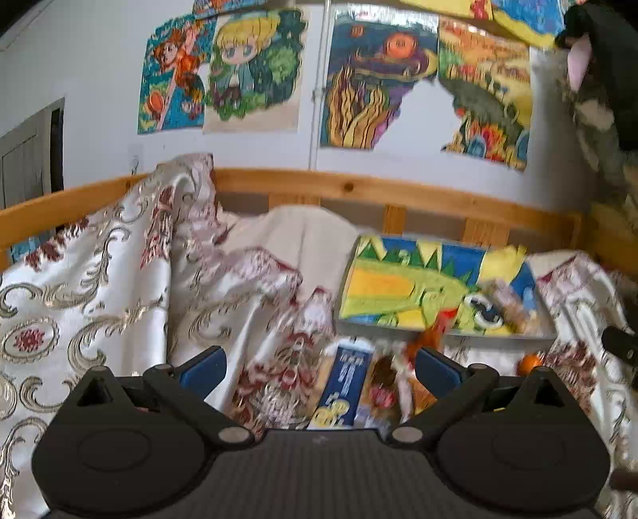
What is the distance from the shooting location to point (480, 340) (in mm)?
370

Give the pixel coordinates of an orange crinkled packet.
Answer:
[429, 339]

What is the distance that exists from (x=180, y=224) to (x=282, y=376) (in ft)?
1.119

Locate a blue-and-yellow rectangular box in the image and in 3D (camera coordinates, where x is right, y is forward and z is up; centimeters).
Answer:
(345, 385), at (2.6, 29.5, -11.3)

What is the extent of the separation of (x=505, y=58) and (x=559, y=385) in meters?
0.814

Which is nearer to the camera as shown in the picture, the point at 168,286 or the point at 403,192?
the point at 168,286

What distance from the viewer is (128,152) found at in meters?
0.718

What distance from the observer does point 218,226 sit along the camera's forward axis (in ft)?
1.732

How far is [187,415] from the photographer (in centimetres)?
6.4

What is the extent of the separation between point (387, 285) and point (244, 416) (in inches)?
13.32

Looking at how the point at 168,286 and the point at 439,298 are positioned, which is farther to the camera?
the point at 439,298

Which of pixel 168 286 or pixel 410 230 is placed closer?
pixel 168 286

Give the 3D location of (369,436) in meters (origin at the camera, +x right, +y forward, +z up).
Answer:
(0.011, 0.059, -0.036)

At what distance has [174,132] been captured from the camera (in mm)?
679

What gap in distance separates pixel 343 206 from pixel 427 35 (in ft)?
1.626

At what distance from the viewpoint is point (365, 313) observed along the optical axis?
0.461 meters

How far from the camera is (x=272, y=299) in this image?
0.410 m

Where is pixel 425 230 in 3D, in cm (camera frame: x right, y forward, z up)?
(23.7, 63.9, 10.5)

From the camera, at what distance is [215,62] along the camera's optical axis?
592 millimetres
